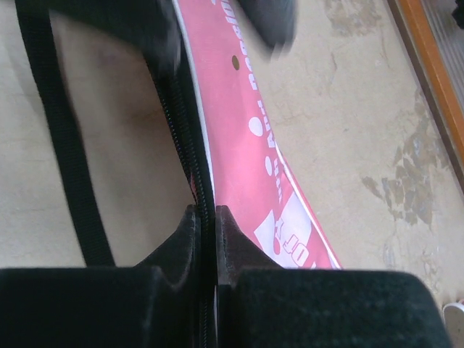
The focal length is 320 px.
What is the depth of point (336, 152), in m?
0.31
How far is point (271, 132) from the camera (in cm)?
19.9
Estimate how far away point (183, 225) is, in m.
0.11
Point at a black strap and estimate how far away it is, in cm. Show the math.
Pixel: (34, 21)
Opposite edges: (51, 136), (78, 129)
Apparent size = sqrt((78 - 51)^2 + (136 - 129)^2) = 28 px
True size: about 1.8 cm
Depth = focal length * true size / apparent size = 320 * 1.8 / 28 = 20.6 cm
